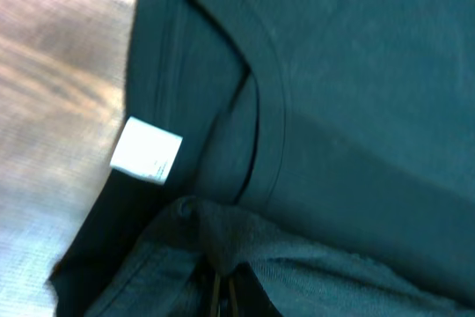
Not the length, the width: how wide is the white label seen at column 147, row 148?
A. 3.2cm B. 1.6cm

A.

